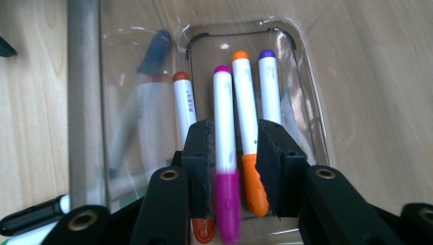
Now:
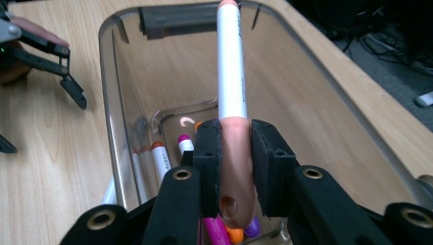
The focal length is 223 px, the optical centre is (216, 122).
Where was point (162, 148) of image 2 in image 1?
[187, 82]
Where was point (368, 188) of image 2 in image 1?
out of view
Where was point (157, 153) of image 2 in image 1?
[180, 89]
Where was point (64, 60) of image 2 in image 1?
out of view
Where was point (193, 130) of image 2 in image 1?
[231, 60]
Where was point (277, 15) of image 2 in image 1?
out of view
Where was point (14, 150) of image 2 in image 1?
[12, 53]
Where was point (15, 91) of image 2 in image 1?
out of view
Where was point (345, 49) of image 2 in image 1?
out of view
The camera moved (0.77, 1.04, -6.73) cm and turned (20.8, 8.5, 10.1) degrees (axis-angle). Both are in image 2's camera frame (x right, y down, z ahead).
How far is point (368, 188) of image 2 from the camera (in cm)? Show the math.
Match in image 1: out of view, so can't triangulate
Depth ≈ 15.6 cm
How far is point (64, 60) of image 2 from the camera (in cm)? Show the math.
Match in image 1: out of view, so can't triangulate
Depth ≈ 26.5 cm
